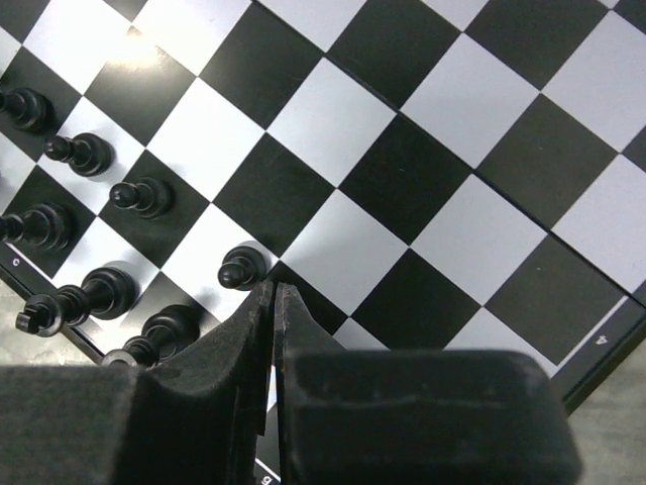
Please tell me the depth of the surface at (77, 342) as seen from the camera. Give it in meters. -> From the viewpoint of this photo, the surface at (77, 342) is 0.162 meters away.
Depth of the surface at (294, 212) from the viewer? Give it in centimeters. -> The surface at (294, 212) sits 15.2 centimeters from the camera.
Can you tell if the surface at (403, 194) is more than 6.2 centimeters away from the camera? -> yes
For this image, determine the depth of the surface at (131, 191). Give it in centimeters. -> Looking through the camera, the surface at (131, 191) is about 13.5 centimeters away.
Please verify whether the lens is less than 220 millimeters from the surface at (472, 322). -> yes
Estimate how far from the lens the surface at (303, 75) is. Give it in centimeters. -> The z-distance from the camera to the surface at (303, 75) is 14.9 centimeters.
